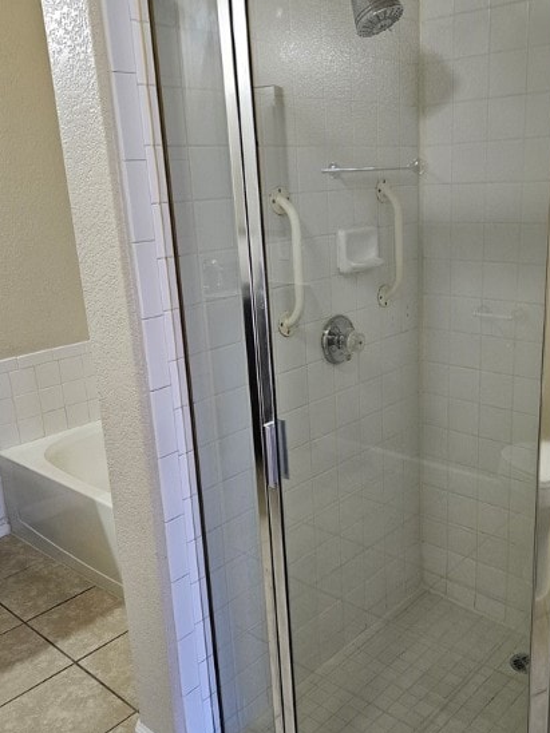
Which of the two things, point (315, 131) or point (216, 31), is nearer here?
point (216, 31)

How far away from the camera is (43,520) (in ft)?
9.26

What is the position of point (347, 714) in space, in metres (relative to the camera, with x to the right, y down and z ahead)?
(0.20, 0.95, 1.82)

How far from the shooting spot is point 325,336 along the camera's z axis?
1837mm

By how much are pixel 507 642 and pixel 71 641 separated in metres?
1.45

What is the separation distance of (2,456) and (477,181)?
225 cm

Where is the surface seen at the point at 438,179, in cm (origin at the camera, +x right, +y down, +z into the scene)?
(50, -58, 203)

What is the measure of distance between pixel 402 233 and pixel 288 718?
1385mm

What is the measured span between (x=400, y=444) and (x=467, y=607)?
553 mm

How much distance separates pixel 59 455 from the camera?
302cm

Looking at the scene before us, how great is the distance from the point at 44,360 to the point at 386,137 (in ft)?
6.19

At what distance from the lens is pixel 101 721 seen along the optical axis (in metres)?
1.97

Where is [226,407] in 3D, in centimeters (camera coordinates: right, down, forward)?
(-11, 10, 159)

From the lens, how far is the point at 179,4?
1353 mm

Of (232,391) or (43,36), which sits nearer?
(232,391)

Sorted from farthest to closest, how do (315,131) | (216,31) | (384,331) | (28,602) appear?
(28,602) > (384,331) > (315,131) > (216,31)

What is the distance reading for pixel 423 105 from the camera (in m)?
1.96

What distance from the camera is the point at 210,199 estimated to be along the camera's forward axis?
146 centimetres

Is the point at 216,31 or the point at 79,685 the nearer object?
the point at 216,31

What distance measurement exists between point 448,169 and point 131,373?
1.18m

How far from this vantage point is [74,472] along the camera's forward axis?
308cm

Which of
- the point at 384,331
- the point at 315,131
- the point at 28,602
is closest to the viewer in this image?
the point at 315,131

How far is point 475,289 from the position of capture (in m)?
2.03
